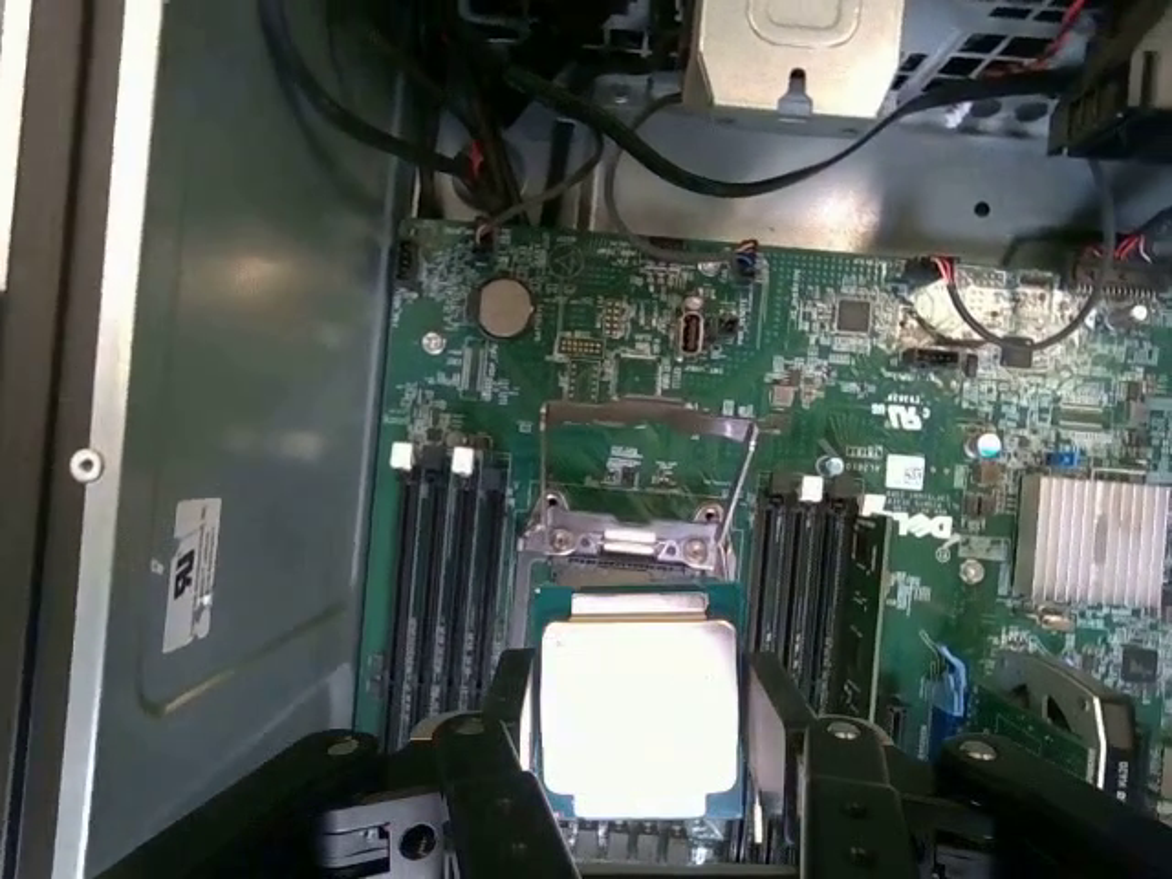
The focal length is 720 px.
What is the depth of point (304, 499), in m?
0.203
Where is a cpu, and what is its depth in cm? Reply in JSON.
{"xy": [638, 720], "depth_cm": 13.5}
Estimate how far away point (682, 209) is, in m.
0.268
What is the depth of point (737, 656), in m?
0.138
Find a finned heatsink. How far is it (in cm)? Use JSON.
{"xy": [1094, 539], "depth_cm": 24.1}
